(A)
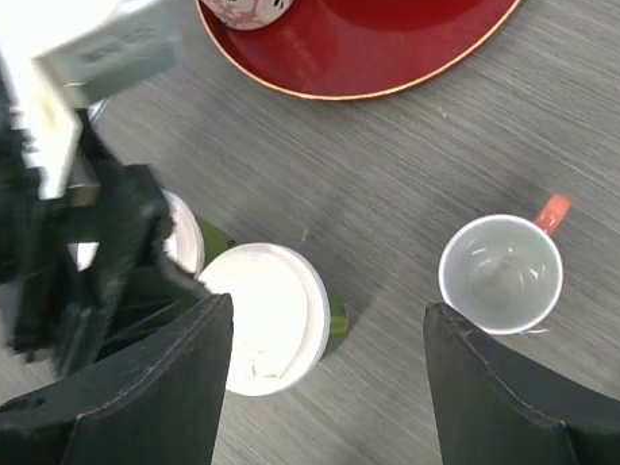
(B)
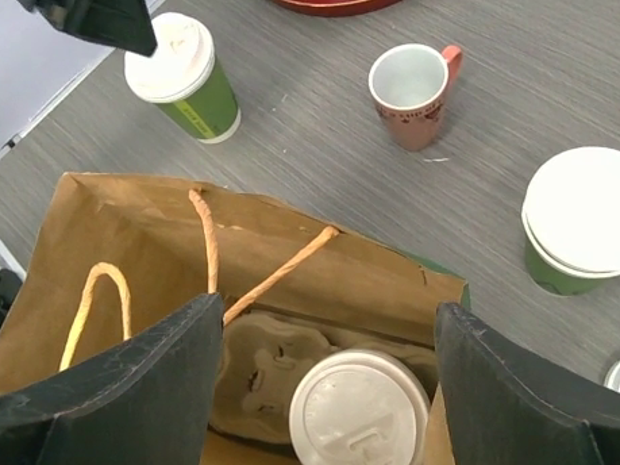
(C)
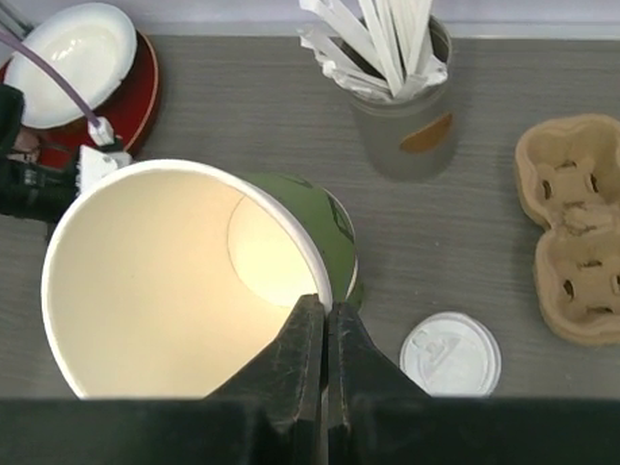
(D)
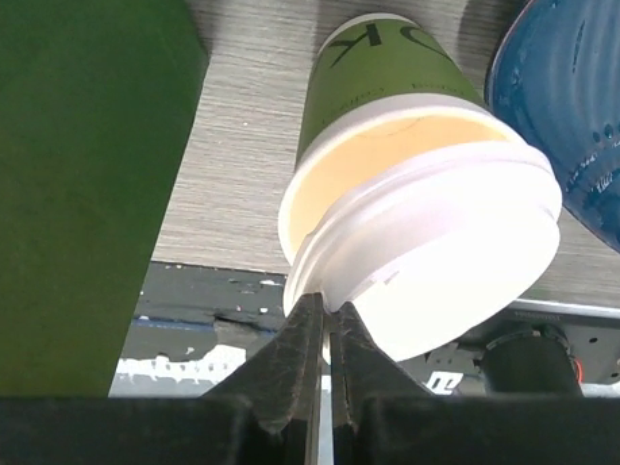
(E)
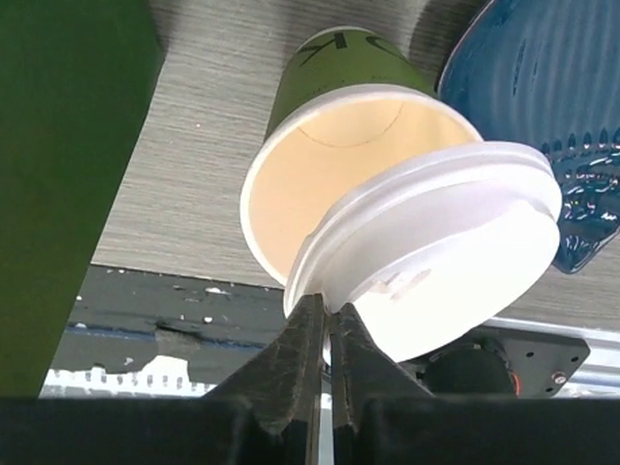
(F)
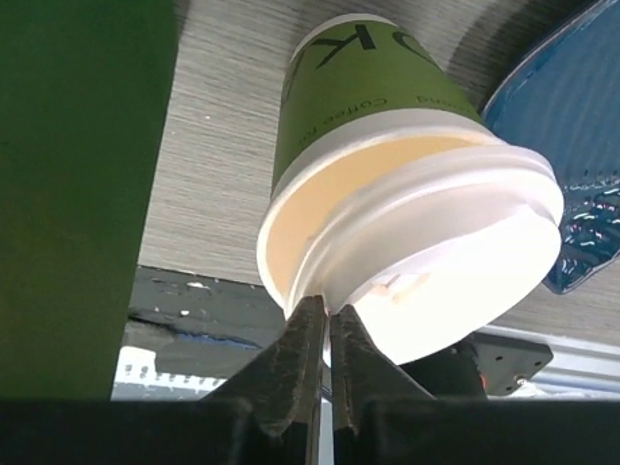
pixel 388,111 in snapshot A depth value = 42.5 cm
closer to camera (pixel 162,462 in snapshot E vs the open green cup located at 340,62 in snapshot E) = pixel 162,462 in snapshot E
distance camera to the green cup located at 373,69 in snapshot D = 17.9 cm
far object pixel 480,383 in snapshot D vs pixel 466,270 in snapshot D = pixel 480,383 in snapshot D
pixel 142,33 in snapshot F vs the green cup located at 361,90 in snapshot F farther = pixel 142,33 in snapshot F
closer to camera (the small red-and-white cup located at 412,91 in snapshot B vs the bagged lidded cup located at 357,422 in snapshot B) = the bagged lidded cup
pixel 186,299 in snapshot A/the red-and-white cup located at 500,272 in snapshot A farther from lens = the red-and-white cup located at 500,272 in snapshot A
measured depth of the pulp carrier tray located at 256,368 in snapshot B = 46.4 cm
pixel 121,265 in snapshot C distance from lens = 17.4 cm
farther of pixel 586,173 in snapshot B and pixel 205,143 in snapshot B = pixel 205,143 in snapshot B
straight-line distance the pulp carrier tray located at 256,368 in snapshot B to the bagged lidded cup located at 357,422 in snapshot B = 16.8 cm
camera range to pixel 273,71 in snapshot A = 45.8 cm
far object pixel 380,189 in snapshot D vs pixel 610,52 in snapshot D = pixel 610,52 in snapshot D
